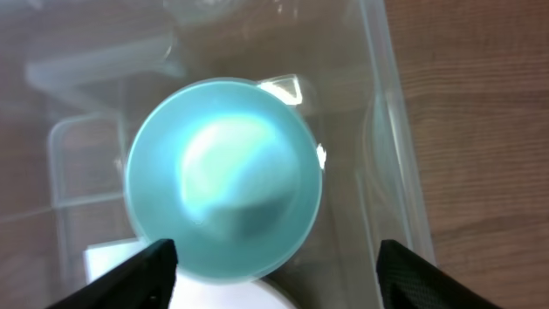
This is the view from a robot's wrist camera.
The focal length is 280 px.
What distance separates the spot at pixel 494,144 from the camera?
22 cm.
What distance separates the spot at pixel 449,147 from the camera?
23 cm.
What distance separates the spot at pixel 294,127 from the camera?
18 cm.
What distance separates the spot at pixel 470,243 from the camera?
22 cm.
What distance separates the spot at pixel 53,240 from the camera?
25 cm.
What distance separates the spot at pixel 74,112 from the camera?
26 cm.
